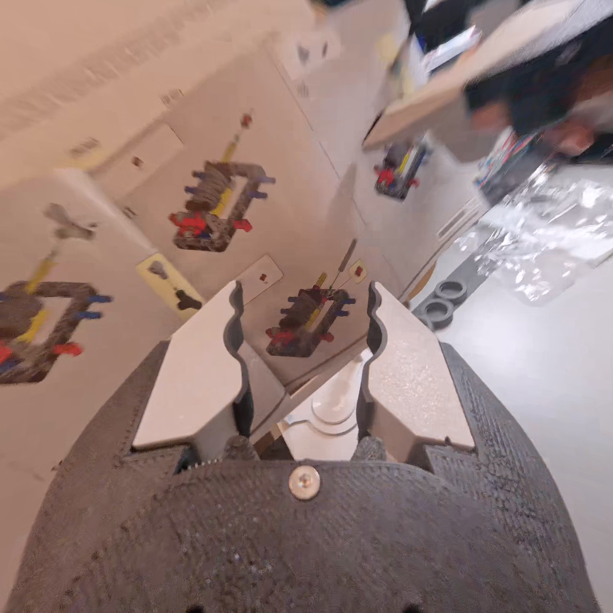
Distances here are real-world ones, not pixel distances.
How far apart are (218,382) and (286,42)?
0.207m

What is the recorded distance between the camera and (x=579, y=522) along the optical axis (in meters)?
0.207

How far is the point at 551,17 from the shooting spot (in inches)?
4.19

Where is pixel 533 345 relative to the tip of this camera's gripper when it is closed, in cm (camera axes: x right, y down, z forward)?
(26.7, 6.0, 15.0)

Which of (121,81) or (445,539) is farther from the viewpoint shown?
(121,81)

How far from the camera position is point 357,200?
193mm

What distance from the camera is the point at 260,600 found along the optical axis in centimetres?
3.7

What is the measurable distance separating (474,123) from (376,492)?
19.0cm

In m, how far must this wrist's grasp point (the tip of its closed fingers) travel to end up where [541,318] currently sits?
0.336

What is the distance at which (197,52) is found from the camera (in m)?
0.159

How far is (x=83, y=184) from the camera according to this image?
0.441ft

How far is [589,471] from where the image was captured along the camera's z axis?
22.3 centimetres

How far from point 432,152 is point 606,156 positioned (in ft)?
1.537

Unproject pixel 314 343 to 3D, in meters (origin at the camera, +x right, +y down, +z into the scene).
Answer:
(0.006, 0.028, 0.195)

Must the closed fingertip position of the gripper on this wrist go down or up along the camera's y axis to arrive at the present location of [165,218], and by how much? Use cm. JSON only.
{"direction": "up", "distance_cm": 4.0}

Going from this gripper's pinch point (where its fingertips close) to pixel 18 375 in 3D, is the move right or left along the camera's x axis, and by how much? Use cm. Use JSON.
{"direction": "left", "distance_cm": 15.4}

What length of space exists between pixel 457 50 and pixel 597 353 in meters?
0.380

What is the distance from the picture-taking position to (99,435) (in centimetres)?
6.2

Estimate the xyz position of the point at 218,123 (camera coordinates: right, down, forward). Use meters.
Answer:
(-0.055, -0.114, 0.161)

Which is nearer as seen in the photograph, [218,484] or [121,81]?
[218,484]

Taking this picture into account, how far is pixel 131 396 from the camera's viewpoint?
71 mm

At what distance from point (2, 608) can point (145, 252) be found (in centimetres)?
23.4

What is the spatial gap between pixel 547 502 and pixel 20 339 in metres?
0.217

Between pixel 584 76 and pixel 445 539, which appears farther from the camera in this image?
pixel 584 76

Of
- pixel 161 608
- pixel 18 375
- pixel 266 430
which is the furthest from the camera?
pixel 266 430

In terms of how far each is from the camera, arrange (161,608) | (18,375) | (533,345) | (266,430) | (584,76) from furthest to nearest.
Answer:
(533,345) → (266,430) → (18,375) → (584,76) → (161,608)

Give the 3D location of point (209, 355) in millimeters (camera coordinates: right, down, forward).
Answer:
(-32, 16, 85)
